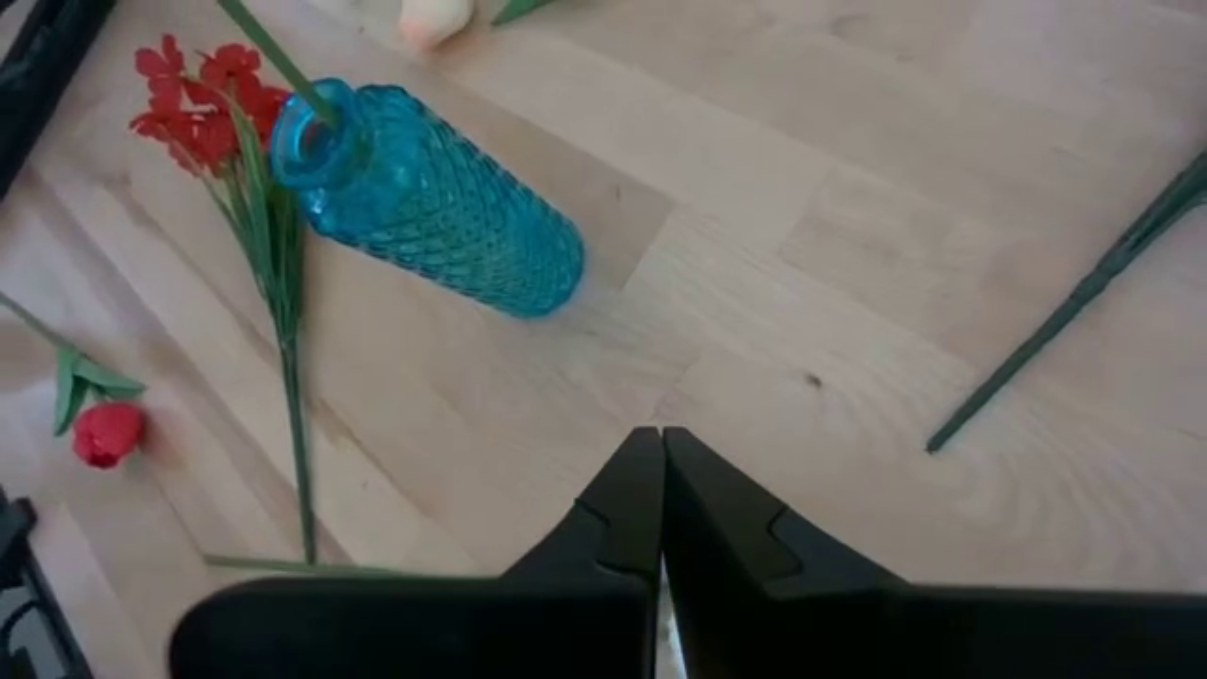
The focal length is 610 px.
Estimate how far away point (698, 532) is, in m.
0.078
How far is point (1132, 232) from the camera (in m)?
0.200
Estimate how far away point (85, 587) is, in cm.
38.9
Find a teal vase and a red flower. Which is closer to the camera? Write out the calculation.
Teal vase: pixel (404, 195), depth ~ 18.7 cm
Red flower: pixel (106, 427), depth ~ 37.5 cm
Comparison: 18.7 < 37.5
Closer: teal vase
